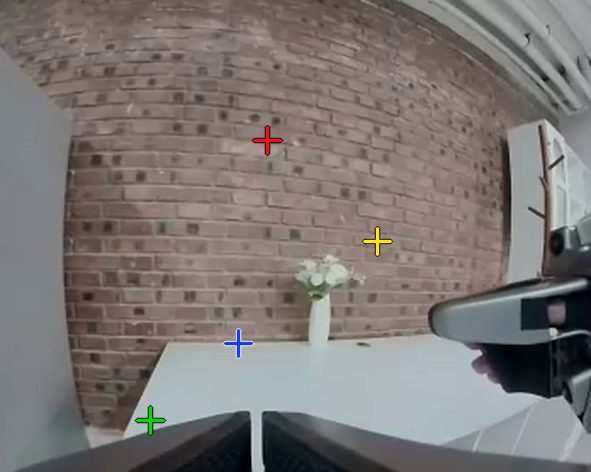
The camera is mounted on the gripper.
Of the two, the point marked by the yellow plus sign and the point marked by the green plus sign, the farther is the point marked by the yellow plus sign.
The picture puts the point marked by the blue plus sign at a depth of 33.6 in.
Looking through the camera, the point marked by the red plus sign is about 37.0 in away.
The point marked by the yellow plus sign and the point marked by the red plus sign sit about 23.7 in from each other.
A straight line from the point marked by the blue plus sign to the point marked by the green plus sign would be 19.6 in long.
